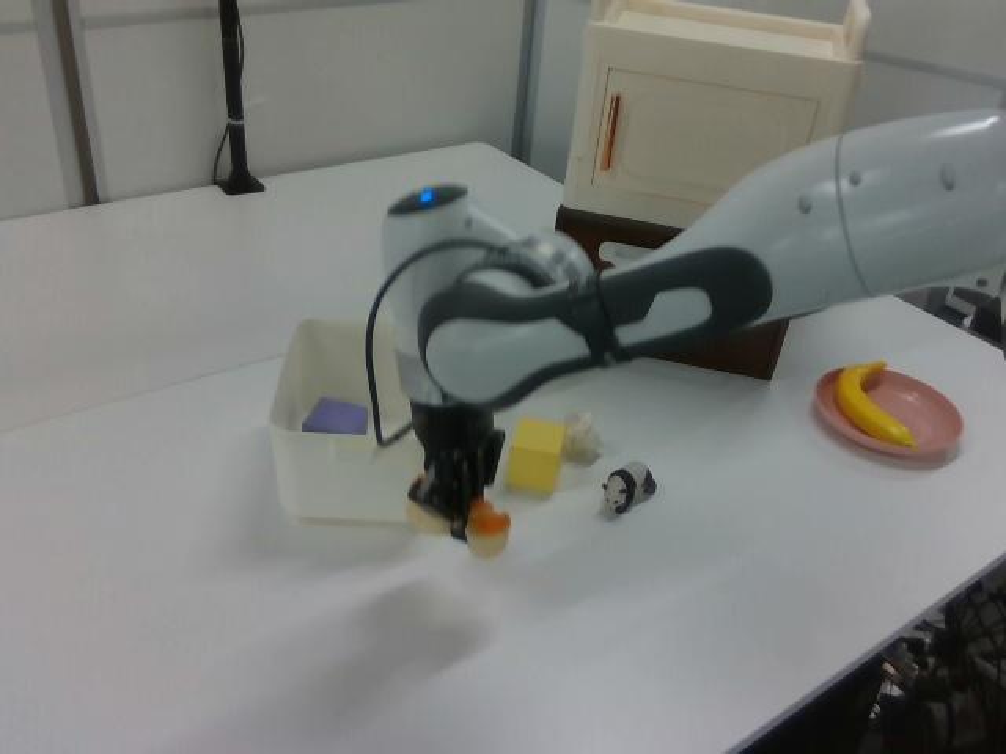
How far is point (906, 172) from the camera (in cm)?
56.8
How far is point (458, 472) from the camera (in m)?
0.889
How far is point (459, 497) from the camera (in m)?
0.906
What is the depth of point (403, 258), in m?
0.761
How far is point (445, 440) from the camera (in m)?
0.854
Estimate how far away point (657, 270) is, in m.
0.615
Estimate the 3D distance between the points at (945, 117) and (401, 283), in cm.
40.8
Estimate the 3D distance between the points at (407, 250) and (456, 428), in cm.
17.4
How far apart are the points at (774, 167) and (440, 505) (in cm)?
42.7
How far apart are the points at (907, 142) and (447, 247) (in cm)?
34.0
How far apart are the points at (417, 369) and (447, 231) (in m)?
0.129
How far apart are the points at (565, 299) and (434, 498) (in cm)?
29.7
